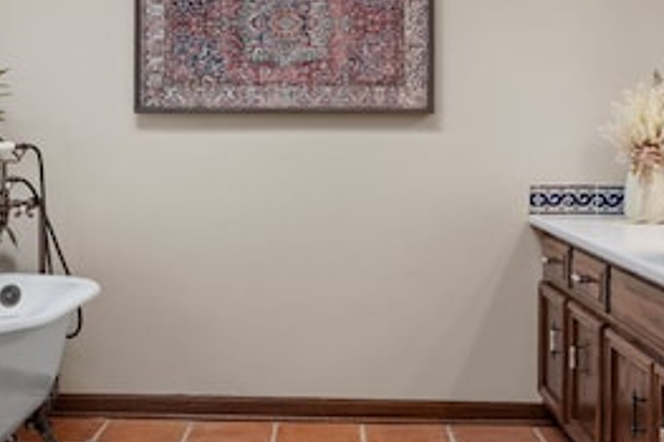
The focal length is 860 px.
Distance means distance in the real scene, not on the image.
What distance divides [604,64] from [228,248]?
5.37ft

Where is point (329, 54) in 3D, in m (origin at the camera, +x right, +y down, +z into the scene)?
(-0.01, -0.65, 3.28)

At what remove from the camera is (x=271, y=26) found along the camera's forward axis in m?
3.27

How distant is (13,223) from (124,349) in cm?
67

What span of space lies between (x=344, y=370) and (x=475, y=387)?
0.52 metres

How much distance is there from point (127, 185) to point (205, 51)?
0.61 m

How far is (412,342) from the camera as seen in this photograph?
3.44 m

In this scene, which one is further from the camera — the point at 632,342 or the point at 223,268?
the point at 223,268

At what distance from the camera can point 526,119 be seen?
3335 millimetres

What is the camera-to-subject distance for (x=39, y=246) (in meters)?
3.35

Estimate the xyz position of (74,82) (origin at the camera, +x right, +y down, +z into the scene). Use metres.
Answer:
(-1.02, -0.55, 3.32)

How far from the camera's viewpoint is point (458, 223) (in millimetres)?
3378

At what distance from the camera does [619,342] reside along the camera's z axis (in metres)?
2.52

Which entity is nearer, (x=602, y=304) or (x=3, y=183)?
(x=602, y=304)

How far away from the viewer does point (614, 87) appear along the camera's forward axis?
131 inches

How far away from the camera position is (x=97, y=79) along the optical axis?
3316 millimetres

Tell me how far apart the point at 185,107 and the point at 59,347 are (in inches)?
42.3

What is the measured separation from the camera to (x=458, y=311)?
3.42 metres

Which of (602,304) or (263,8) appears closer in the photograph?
(602,304)

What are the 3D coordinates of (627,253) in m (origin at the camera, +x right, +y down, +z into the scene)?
(0.82, 0.08, 2.42)

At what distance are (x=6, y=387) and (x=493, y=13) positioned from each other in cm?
218
